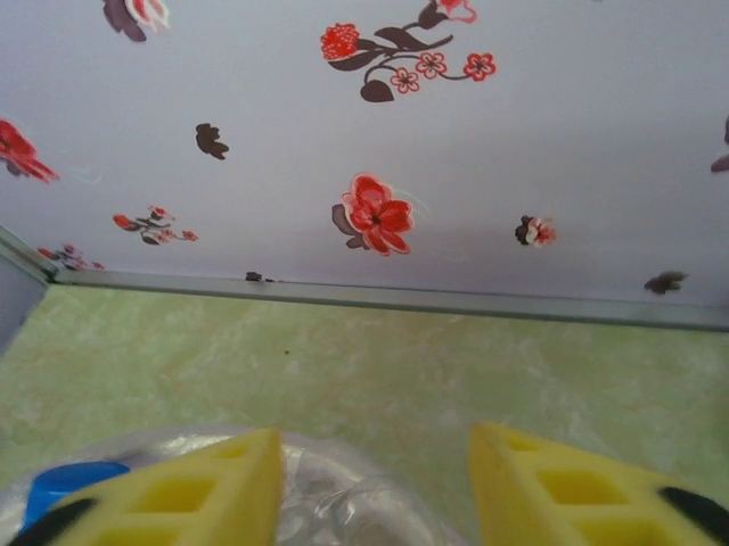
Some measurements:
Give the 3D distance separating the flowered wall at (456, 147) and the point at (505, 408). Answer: Roughly 0.25 metres in a straight line.
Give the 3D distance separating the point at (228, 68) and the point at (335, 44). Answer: Roughly 0.09 metres in a straight line.
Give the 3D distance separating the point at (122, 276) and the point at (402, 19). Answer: Roughly 0.59 metres in a straight line.
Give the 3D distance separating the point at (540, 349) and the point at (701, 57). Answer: Roughly 0.28 metres in a straight line.
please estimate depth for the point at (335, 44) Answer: Looks like 0.31 metres.
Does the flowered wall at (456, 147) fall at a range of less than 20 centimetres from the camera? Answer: no
